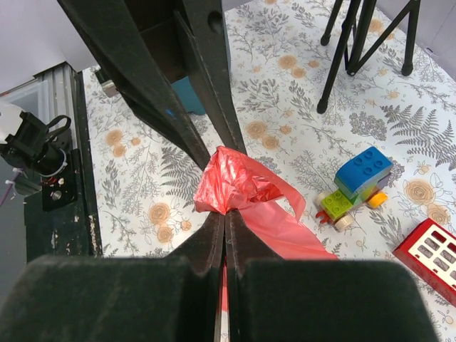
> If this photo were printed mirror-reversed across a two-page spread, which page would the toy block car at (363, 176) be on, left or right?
left
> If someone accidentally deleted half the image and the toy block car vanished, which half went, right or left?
right
